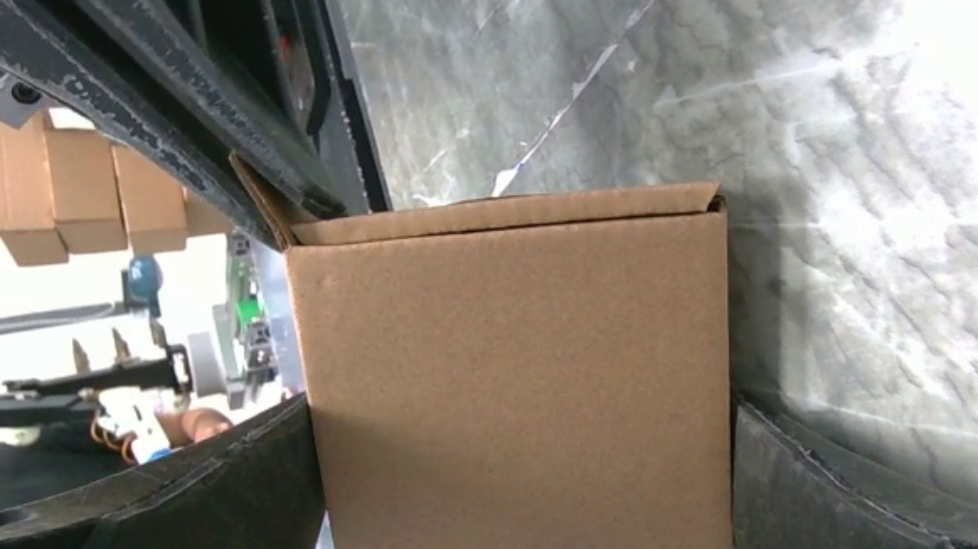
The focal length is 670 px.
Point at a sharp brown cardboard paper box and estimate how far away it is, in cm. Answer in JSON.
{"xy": [517, 362], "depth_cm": 12.6}
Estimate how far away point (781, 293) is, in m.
0.134
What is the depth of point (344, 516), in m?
0.135
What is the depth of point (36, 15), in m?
0.107
